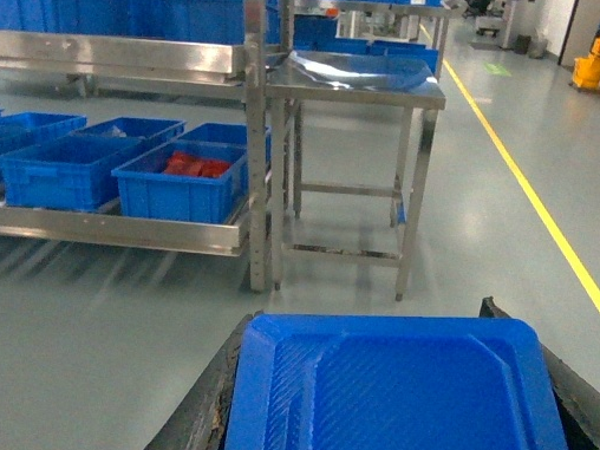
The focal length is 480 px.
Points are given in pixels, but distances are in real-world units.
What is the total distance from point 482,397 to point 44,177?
5.803 ft

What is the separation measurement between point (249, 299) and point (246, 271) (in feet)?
0.60

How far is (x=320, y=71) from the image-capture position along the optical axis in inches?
65.48

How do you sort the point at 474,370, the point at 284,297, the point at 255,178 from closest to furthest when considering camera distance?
the point at 474,370
the point at 255,178
the point at 284,297

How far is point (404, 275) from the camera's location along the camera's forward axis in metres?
1.74

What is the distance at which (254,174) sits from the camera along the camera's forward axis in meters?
1.57

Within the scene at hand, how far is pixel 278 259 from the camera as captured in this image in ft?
5.85

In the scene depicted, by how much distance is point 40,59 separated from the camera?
132.3 centimetres

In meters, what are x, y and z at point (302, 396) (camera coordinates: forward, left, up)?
(0.069, 0.000, -0.025)

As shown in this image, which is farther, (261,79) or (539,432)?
(261,79)

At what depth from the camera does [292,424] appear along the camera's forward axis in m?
0.07

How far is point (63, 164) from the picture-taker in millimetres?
1568

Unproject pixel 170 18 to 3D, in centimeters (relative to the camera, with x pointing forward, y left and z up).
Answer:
(171.0, 45.6, 73.2)

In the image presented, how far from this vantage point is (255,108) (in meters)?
1.45

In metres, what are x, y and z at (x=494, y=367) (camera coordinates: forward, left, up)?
(0.071, -0.029, -0.022)

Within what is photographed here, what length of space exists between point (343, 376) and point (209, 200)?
4.852 ft

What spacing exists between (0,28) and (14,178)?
1.574 ft

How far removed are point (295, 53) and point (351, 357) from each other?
2.01 metres

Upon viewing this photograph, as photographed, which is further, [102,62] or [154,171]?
[154,171]

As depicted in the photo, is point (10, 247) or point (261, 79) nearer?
point (261, 79)

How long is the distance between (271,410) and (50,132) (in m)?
2.40

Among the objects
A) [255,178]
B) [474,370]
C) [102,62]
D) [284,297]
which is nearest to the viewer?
[474,370]

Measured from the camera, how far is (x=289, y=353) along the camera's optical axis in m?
0.07
